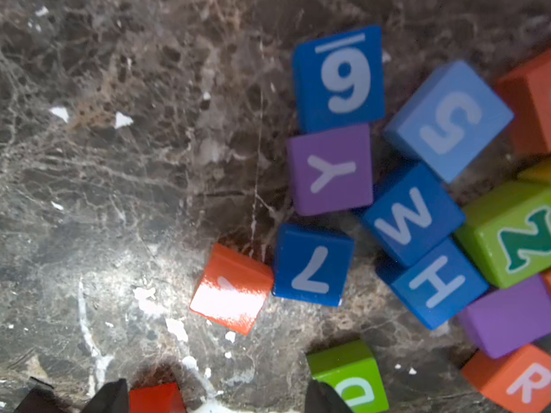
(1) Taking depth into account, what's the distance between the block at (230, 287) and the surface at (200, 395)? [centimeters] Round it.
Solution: 7
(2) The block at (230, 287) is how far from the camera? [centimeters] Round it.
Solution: 13
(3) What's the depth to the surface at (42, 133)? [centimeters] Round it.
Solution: 12
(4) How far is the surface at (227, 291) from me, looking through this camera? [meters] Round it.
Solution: 0.13
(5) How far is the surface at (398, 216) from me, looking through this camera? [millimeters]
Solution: 136
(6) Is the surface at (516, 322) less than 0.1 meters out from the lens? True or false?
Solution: False
